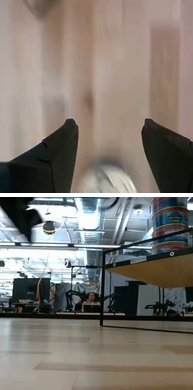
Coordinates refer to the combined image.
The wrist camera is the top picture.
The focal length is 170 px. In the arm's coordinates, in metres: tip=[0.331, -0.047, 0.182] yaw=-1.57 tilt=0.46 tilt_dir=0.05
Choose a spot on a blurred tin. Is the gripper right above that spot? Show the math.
Blurred tin: pixel (105, 176)
Where the gripper would land: (102, 122)
Error right in the image ≈ 0.004 m
Error up in the image ≈ -0.086 m
Image right, in the arm's axes = (cos(yaw), sin(yaw)) = (cos(-1.57), sin(-1.57)) = (0.001, -1.000)
Image up, in the arm's axes = (-sin(yaw), cos(yaw)) = (1.000, 0.001)
Move = error right × image right + error up × image up = 0.004 × (0.001, -1.000) + (-0.086) × (1.000, 0.001) = (-0.086, -0.004) m
Goal = tip + move = (0.331, -0.047) + (-0.086, -0.004) = (0.245, -0.051) m
Length of the move = √((-0.086)² + (-0.004)²) = 0.086 m
Lined up (within 0.02 m)? 0.086 ≥ 0.02, so no
